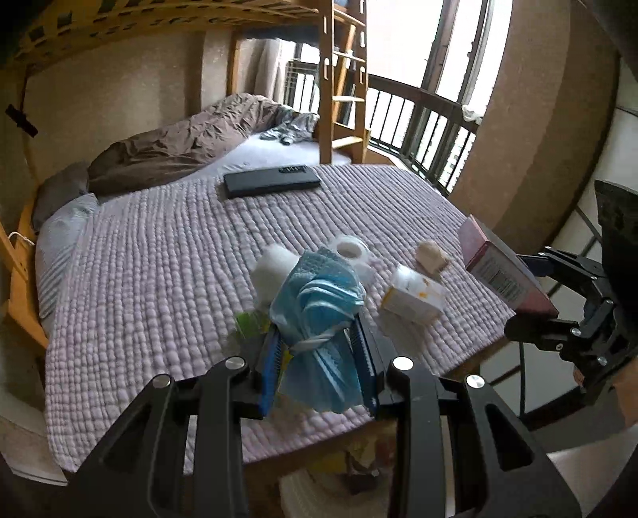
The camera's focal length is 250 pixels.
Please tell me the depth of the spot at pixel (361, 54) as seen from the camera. ~41.7 inches
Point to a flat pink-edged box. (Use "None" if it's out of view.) (502, 271)
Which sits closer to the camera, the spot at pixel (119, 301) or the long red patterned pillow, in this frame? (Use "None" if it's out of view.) None
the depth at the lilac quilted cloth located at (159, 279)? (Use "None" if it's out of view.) ~9.0 inches
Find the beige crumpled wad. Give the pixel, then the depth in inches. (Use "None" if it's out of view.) (430, 255), 11.3 inches
